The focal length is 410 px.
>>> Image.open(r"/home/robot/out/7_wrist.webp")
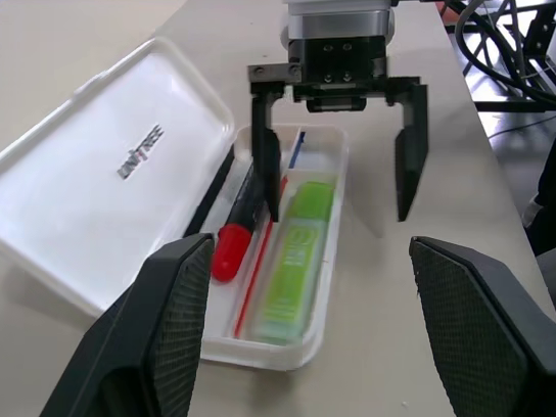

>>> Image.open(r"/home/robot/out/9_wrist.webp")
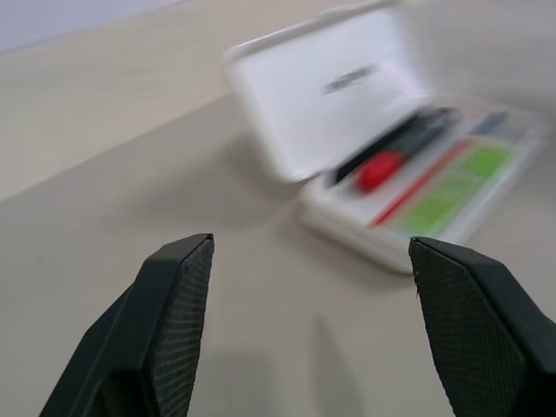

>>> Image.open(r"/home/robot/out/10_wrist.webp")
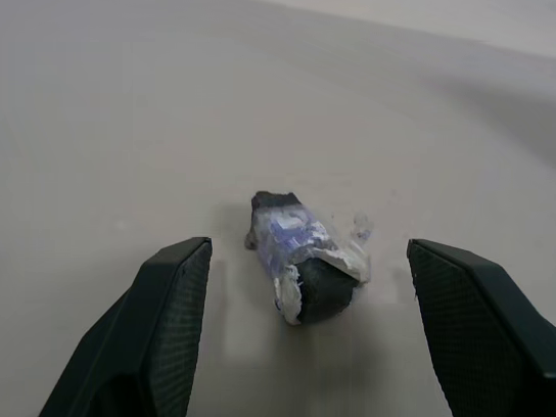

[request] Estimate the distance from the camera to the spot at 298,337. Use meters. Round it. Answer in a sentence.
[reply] The distance between the lens and the spot at 298,337 is 0.11 metres.
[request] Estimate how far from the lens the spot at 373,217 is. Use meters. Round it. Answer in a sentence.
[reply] The camera depth at the spot at 373,217 is 0.13 metres.
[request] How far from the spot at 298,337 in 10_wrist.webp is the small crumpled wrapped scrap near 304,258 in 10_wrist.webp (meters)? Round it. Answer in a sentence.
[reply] The distance separating the small crumpled wrapped scrap near 304,258 in 10_wrist.webp and the spot at 298,337 in 10_wrist.webp is roughly 0.02 metres.
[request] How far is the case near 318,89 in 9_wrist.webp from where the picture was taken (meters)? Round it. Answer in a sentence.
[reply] The camera's distance to the case near 318,89 in 9_wrist.webp comes out to 0.27 metres.
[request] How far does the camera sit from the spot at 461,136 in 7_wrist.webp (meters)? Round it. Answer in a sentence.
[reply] The distance from the camera to the spot at 461,136 in 7_wrist.webp is 0.31 metres.
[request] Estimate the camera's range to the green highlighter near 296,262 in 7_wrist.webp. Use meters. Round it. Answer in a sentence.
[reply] Measured from the camera, the green highlighter near 296,262 in 7_wrist.webp is 0.23 metres away.
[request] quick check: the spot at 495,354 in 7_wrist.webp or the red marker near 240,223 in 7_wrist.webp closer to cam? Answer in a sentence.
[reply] From the camera's viewpoint, the closer of the spot at 495,354 in 7_wrist.webp and the red marker near 240,223 in 7_wrist.webp is the spot at 495,354 in 7_wrist.webp.
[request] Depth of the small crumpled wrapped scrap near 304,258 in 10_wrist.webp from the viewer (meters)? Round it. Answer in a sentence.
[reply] The camera is separated from the small crumpled wrapped scrap near 304,258 in 10_wrist.webp by 0.10 metres.
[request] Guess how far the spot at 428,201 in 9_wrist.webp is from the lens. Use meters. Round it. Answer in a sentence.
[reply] Along the camera's viewing axis, the spot at 428,201 in 9_wrist.webp is 0.23 metres out.
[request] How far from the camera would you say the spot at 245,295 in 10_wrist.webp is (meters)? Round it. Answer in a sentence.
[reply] Looking through the camera, the spot at 245,295 in 10_wrist.webp is about 0.11 metres away.
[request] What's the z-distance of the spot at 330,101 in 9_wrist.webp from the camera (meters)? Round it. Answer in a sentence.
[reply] Along the camera's viewing axis, the spot at 330,101 in 9_wrist.webp is 0.27 metres out.
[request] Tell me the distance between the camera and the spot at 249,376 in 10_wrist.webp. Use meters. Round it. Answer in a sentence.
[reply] The camera is separated from the spot at 249,376 in 10_wrist.webp by 0.10 metres.
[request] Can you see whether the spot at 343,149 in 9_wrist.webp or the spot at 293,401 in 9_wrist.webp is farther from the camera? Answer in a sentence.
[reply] When the spot at 343,149 in 9_wrist.webp and the spot at 293,401 in 9_wrist.webp are compared by camera distance, the farther is the spot at 343,149 in 9_wrist.webp.
